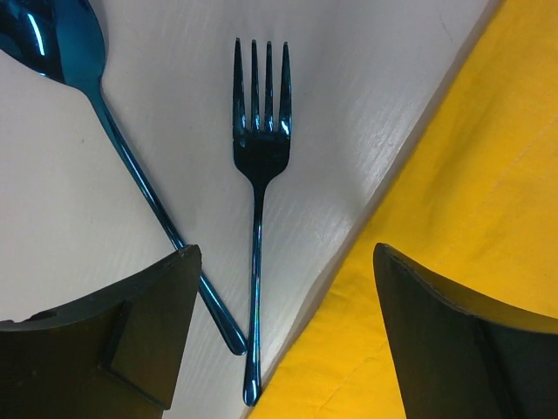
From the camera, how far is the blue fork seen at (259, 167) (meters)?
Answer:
0.144
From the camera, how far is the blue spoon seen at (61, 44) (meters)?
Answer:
0.111
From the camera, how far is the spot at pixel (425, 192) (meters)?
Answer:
0.150
